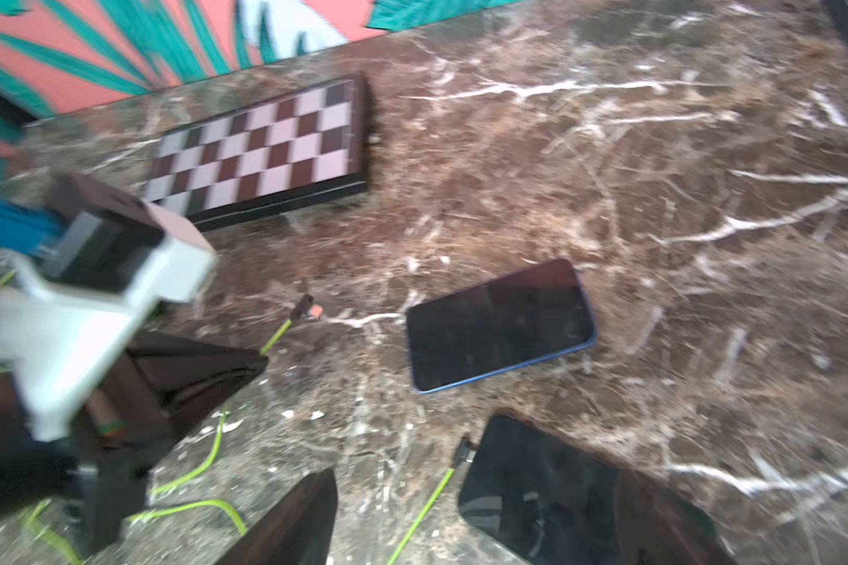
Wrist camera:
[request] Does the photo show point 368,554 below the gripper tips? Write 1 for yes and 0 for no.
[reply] 1
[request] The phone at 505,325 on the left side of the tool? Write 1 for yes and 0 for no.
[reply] 0
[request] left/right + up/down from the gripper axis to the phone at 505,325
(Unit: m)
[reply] right: 0.025, down: 0.056
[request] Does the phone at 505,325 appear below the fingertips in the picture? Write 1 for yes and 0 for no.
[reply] 0
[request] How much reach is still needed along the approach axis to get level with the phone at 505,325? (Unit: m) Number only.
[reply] 0.171
